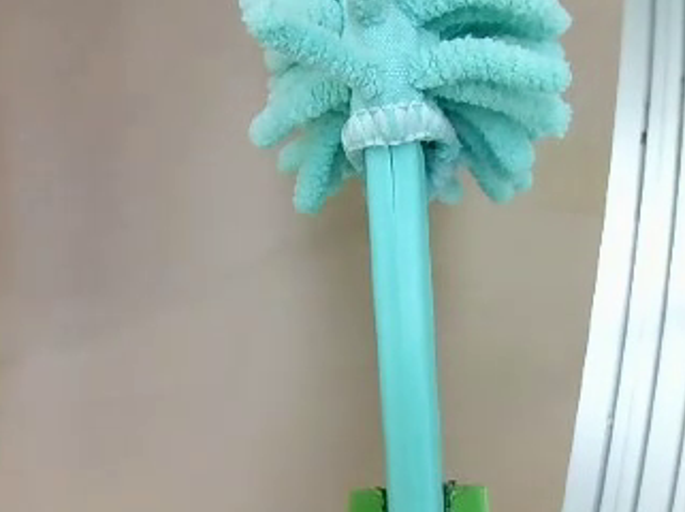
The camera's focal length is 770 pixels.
Input: For this image, determine the depth of the spot at pixel column 316, row 427.
Output: 0.390 metres.
Input: What is the distance between the camera and the spot at pixel column 212, row 254?
Output: 0.398 metres.
Input: Could you estimate how far the spot at pixel column 521, row 26 is from the camera?
Output: 0.136 metres.
Input: How far is the spot at pixel column 464, row 397 from where the picture was taken?
Output: 0.394 metres.
Input: What's the range from the camera to the spot at pixel column 242, row 312?
Output: 0.395 metres.
Input: Tell me the distance from the viewpoint to the spot at pixel column 301, row 423.
Output: 0.390 metres.
Input: What depth does the camera see the spot at pixel column 227, row 73 at?
Output: 0.409 metres.
